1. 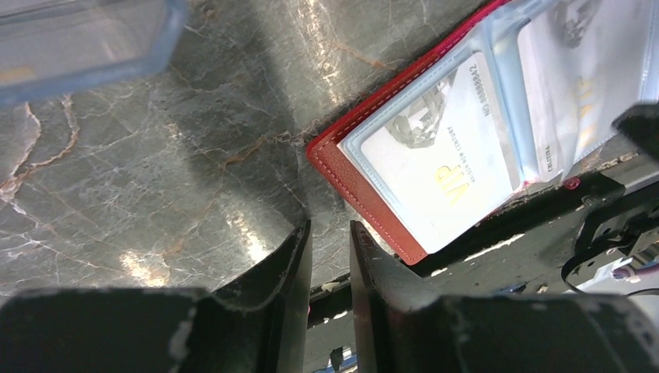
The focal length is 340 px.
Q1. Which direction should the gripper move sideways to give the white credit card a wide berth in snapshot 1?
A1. left

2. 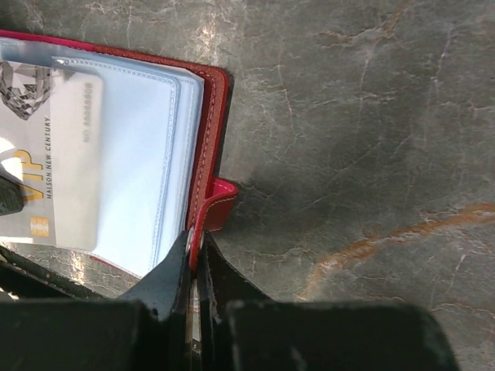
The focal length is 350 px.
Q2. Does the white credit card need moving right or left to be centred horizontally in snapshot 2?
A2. right

